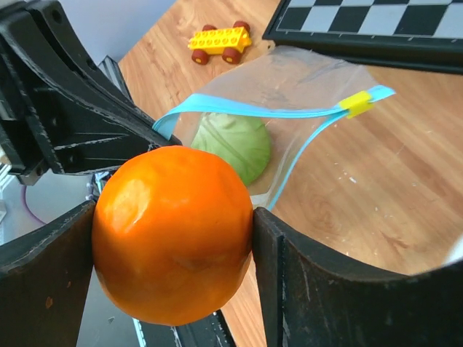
Side to side, the width of the orange at pixel (172, 225) is about 2.5 inches.
The yellow toy car at pixel (212, 41) and the green cabbage at pixel (232, 136) sit about 8.7 inches from each other.
The depth of the orange at pixel (172, 225) is 4.4 inches.
Between the yellow toy car at pixel (212, 41) and the green cabbage at pixel (232, 136), the lens is nearest to the green cabbage.
